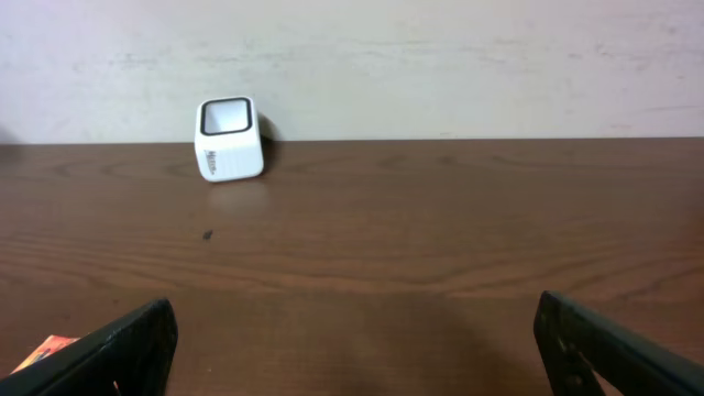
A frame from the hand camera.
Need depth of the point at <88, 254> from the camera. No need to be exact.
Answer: Looks like 38 cm.
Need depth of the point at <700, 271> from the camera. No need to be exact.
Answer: Looks like 32 cm.
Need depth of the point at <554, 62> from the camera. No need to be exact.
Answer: Looks like 50 cm.
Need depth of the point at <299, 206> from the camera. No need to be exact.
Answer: Looks like 44 cm.
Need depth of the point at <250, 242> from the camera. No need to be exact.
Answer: Looks like 38 cm.
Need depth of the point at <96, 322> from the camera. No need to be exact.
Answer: Looks like 30 cm.
